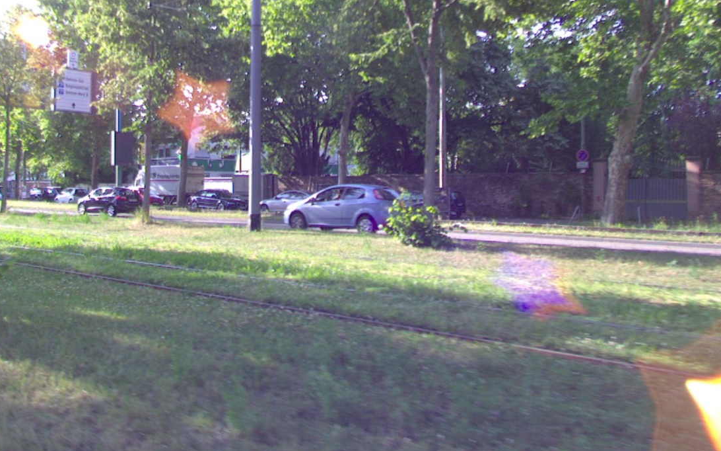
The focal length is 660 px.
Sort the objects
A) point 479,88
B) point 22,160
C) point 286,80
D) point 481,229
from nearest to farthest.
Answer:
point 481,229 → point 286,80 → point 479,88 → point 22,160

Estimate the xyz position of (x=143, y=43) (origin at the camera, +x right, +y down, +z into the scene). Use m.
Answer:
(-6.33, -5.16, 18.36)

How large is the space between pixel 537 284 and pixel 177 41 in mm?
12531

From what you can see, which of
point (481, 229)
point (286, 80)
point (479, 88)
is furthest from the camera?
point (479, 88)

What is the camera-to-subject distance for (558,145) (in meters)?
42.8

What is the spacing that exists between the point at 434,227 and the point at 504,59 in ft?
108

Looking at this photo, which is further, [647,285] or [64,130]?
[64,130]

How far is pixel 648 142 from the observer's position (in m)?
58.5

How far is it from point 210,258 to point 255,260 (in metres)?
0.79

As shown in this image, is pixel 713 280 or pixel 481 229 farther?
pixel 481 229

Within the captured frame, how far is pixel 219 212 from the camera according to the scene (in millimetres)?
32538

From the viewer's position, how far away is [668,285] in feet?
33.1

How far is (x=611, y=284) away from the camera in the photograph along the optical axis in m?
9.73

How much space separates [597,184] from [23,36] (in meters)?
29.2

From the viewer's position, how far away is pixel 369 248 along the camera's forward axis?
46.7ft

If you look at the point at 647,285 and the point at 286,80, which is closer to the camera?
the point at 647,285

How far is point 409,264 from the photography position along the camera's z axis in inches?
448

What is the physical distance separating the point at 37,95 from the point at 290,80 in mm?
12204

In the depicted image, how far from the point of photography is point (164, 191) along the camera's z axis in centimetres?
5650

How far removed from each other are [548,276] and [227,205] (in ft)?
96.0

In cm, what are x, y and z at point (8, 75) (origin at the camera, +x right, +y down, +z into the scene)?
(-1435, -589, 2503)

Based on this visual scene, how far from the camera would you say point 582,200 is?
121ft

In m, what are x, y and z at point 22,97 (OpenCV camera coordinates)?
(-16.88, -6.14, 30.79)
